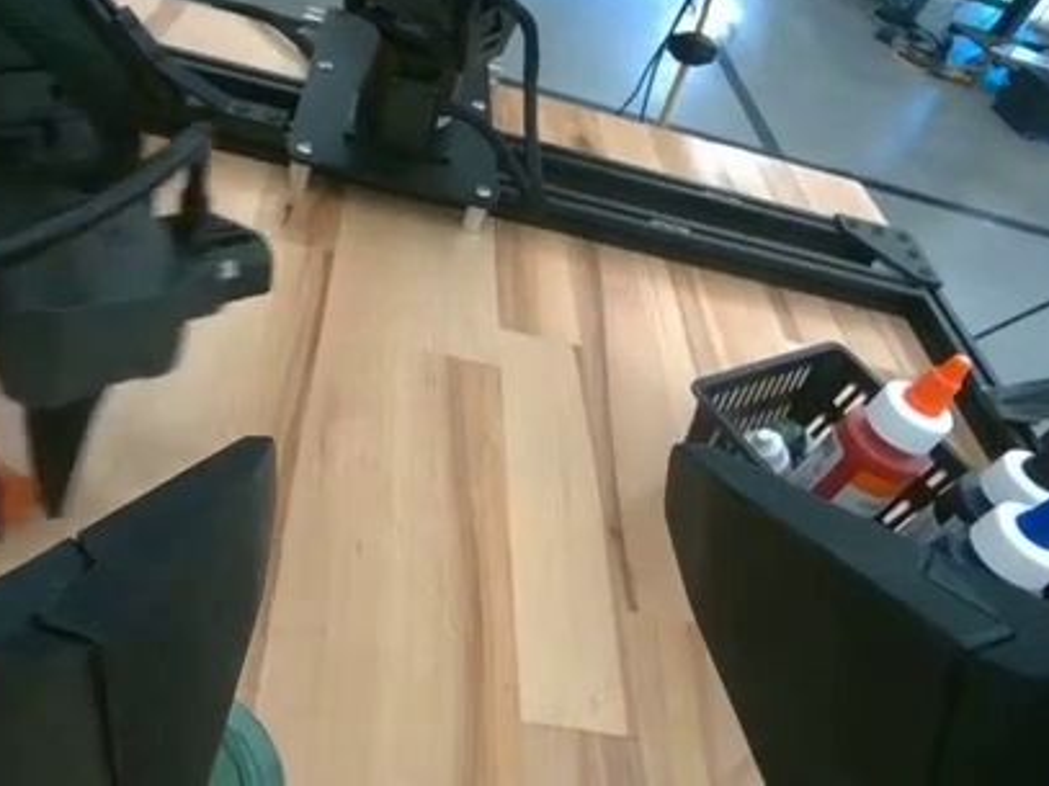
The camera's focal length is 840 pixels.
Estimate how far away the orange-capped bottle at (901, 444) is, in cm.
32.8
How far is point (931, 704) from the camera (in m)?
0.060
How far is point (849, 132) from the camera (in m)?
3.128
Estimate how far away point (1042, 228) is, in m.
2.939
